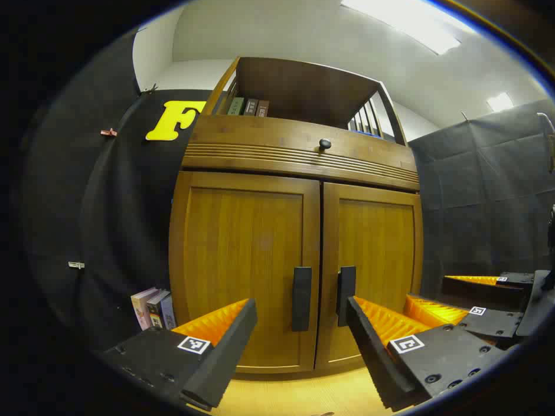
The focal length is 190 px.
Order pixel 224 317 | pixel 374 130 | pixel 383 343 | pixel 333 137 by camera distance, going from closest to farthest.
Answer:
pixel 383 343 → pixel 224 317 → pixel 333 137 → pixel 374 130

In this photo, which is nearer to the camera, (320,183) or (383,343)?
(383,343)

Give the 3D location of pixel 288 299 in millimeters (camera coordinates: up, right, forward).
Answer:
(-194, 16, 314)

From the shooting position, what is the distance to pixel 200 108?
0.802 meters

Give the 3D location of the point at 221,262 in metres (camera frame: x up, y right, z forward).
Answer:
(-0.108, -0.102, 0.314)

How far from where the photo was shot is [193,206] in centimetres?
32.5

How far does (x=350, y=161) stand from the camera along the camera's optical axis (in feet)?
1.251

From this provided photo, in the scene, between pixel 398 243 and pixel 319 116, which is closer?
pixel 398 243

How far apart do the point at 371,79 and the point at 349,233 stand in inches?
27.90

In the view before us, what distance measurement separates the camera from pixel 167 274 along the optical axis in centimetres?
66.9

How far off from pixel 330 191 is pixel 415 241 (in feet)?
0.871

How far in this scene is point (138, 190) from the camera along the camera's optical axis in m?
0.682

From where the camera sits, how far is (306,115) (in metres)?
0.834

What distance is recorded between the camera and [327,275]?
0.328m

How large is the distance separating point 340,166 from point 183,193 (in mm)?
320

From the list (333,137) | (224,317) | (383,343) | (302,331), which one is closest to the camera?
(383,343)

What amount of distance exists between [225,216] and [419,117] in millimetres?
2416

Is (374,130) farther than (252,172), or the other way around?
(374,130)

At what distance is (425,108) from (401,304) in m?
2.388

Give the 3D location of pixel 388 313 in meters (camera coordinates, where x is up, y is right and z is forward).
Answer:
(-0.081, 0.072, 0.091)

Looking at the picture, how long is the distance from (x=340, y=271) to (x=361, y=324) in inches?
8.96

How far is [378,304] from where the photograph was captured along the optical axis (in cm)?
32.8

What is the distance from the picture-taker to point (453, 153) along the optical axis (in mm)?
792
